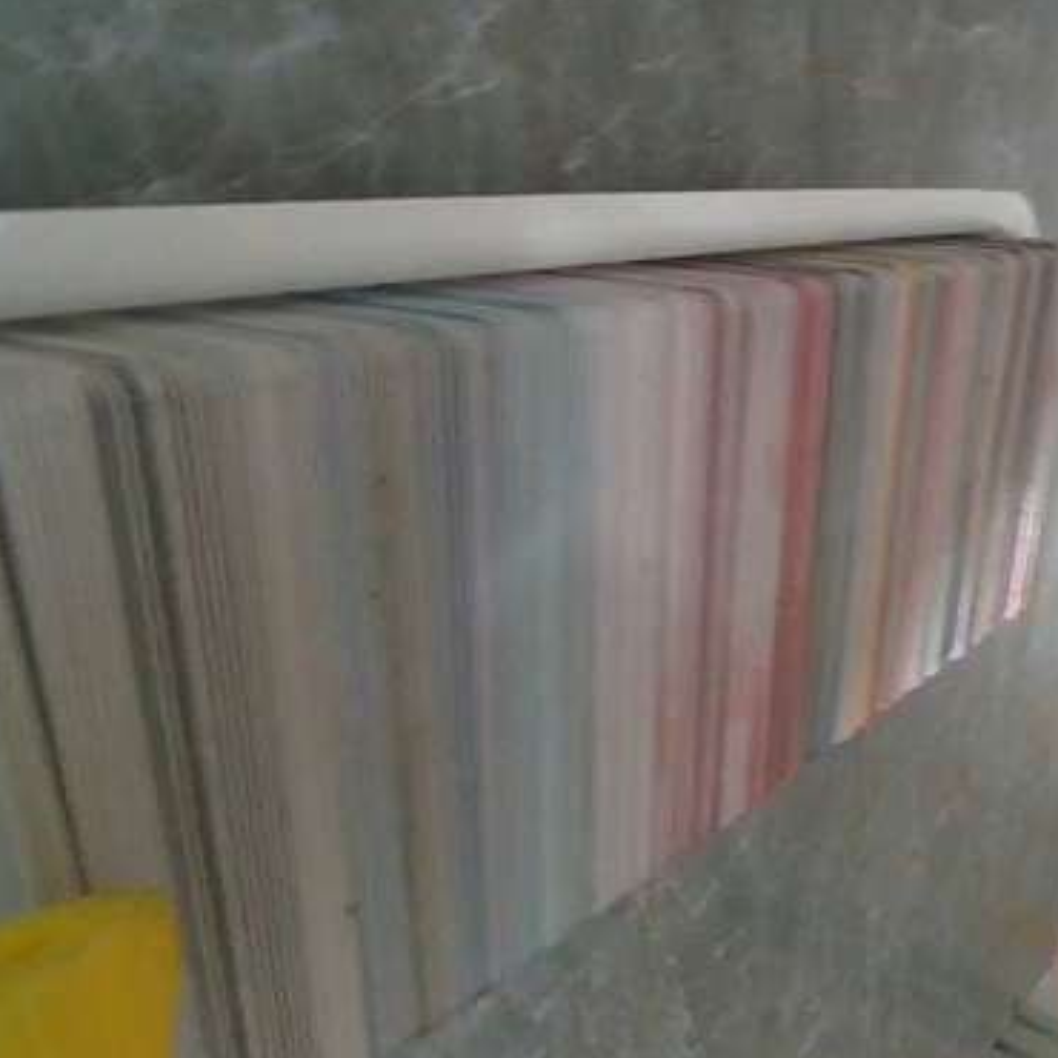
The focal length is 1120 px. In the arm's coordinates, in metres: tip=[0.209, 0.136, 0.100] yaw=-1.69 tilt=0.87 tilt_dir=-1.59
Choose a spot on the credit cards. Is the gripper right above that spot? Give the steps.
Credit cards: pixel (530, 621)
Where the gripper would land: (379, 793)
Error right in the picture ≈ 0.022 m
Error up in the picture ≈ 0.012 m
Picture right, in the arm's axes = (cos(yaw), sin(yaw)) = (cos(-1.69), sin(-1.69)) = (-0.119, -0.993)
Picture up, in the arm's axes = (-sin(yaw), cos(yaw)) = (0.993, -0.119)
Move = error right · picture right + error up · picture up = 0.022 · (-0.119, -0.993) + 0.012 · (0.993, -0.119) = (0.009, -0.023) m
Goal = tip + move = (0.209, 0.136) + (0.009, -0.023) = (0.218, 0.113) m
Distance to move = √(0.009² + (-0.023)²) = 0.025 m
Lined up (within 0.02 m)? 0.025 ≥ 0.02, so no
